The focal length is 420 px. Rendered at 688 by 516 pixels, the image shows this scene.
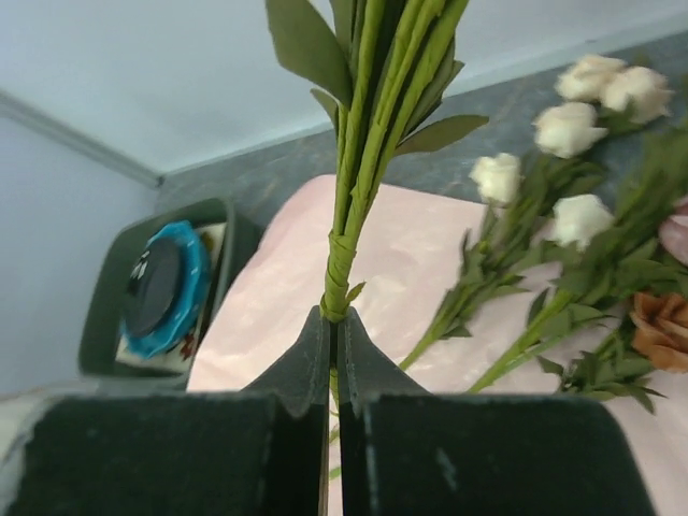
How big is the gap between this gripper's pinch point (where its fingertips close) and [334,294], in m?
0.033

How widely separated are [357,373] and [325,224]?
1.262ft

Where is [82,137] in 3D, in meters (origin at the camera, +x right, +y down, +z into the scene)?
(-0.477, -0.224, 0.763)

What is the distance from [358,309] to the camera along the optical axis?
1.409ft

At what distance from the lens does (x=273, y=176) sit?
0.610 meters

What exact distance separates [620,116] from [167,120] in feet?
2.037

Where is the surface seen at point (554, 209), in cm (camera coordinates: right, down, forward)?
(17.4, -4.1, 34.1)

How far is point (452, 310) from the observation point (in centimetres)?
36.5

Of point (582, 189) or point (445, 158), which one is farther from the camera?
point (445, 158)

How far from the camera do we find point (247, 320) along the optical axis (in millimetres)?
464

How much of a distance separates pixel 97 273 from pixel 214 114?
1.316ft

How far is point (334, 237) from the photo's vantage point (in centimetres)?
10.9

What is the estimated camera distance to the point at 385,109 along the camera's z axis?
90 mm

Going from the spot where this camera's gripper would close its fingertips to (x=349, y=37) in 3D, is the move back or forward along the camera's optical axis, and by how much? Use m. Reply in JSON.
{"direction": "back", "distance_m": 0.062}

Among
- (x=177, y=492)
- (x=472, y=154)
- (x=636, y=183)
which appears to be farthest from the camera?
(x=472, y=154)

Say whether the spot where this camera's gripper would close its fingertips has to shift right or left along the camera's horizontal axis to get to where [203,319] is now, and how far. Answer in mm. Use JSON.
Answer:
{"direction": "left", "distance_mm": 176}

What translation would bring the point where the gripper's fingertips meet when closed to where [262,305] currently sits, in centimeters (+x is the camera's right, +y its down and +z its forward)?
(-8.6, 3.1, 31.5)

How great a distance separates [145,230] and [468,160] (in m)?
0.529

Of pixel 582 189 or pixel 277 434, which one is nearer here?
pixel 277 434

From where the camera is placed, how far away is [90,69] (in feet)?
1.906

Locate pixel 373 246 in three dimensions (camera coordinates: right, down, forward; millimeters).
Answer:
(33, -13, 440)

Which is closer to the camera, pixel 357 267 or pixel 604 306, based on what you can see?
pixel 604 306

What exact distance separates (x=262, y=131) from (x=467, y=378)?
0.478 m

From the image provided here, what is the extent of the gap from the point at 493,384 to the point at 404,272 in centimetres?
13.4

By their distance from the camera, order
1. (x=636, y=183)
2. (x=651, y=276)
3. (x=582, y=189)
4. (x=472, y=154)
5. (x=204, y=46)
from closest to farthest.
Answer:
(x=651, y=276) → (x=636, y=183) → (x=582, y=189) → (x=472, y=154) → (x=204, y=46)

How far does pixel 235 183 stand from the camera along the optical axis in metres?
0.668

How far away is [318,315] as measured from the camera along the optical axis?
0.132 metres
